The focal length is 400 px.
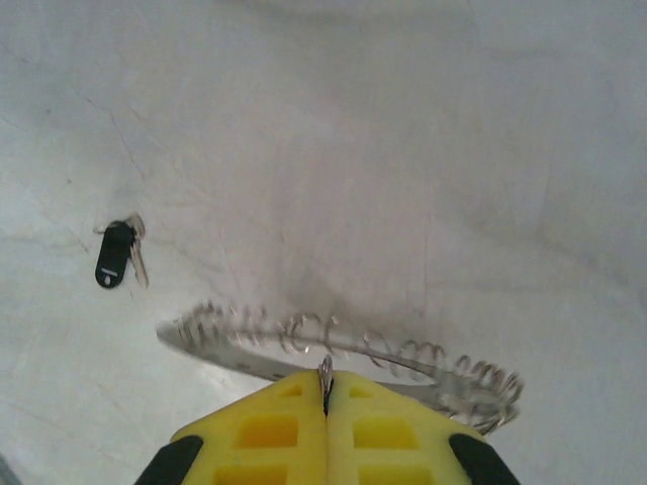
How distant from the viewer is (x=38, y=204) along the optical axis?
298 mm

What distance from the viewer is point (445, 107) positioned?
0.245 m

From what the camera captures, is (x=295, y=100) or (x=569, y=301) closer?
(x=569, y=301)

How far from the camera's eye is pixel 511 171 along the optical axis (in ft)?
0.767

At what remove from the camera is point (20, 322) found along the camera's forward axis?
0.292 metres

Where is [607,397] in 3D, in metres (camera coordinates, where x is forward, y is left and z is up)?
(0.213, -0.156, -0.083)

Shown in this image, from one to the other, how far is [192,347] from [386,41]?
0.237m

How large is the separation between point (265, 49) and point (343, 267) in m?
0.160

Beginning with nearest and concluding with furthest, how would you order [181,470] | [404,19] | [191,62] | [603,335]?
[181,470] < [603,335] < [404,19] < [191,62]

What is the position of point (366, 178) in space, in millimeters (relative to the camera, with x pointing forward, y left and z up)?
(250, -30, 41)

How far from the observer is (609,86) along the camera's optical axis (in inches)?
8.95

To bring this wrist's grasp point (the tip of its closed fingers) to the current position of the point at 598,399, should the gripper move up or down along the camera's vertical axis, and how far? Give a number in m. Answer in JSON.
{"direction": "down", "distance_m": 0.050}

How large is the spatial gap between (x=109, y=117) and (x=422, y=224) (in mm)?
239

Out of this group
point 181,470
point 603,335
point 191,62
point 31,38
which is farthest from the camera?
point 31,38

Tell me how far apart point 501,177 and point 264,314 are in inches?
6.62

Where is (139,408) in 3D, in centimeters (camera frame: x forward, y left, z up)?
(26.7, 12.2, -11.2)

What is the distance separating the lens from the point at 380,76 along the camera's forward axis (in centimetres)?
25.5

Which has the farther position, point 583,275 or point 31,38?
point 31,38

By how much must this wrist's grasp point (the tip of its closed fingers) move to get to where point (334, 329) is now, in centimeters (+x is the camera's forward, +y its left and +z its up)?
(15.3, -0.8, -1.8)

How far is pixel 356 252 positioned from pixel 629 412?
170 millimetres

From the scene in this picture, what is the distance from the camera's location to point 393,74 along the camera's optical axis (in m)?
0.253

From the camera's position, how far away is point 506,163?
0.235m

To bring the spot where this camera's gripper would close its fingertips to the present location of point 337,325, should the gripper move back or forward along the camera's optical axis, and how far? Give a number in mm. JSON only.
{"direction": "forward", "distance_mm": 153}

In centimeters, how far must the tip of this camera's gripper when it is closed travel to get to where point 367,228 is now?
16.3

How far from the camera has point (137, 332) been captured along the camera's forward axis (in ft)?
0.892

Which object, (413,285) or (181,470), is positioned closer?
(181,470)

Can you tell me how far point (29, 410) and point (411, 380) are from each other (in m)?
0.270
